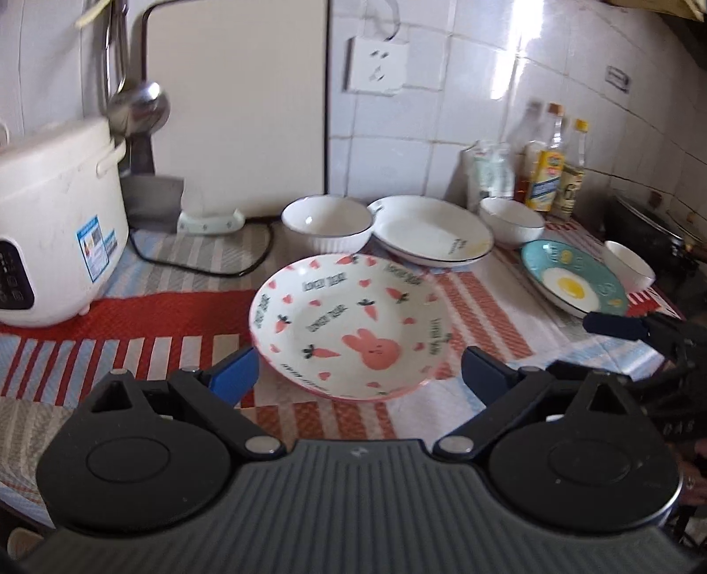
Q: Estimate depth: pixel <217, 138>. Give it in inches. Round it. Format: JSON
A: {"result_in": 16}
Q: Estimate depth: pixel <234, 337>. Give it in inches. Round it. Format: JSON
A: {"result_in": 13}
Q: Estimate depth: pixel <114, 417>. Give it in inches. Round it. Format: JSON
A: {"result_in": 2}
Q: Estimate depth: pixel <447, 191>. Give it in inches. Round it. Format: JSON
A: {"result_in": 24}
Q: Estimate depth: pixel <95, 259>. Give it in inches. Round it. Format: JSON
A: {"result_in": 12}
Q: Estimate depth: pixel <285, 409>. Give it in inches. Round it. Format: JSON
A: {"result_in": 10}
